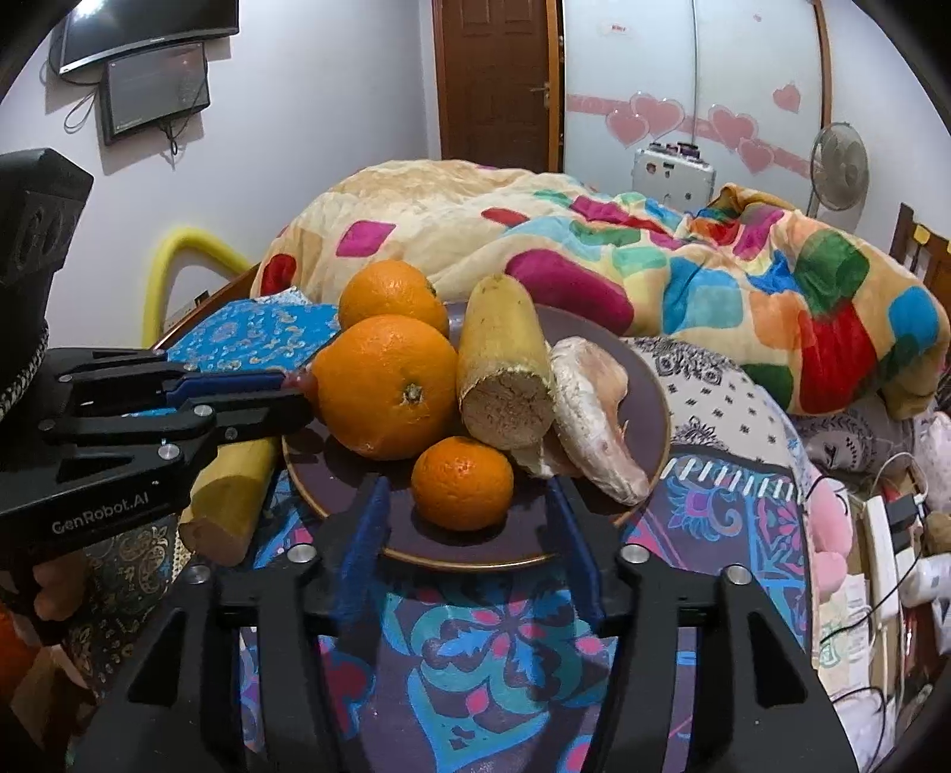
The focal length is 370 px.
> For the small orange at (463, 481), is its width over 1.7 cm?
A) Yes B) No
A) Yes
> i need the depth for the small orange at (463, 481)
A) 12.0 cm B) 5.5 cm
A) 12.0 cm
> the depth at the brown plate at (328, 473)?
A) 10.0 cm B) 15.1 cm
B) 15.1 cm
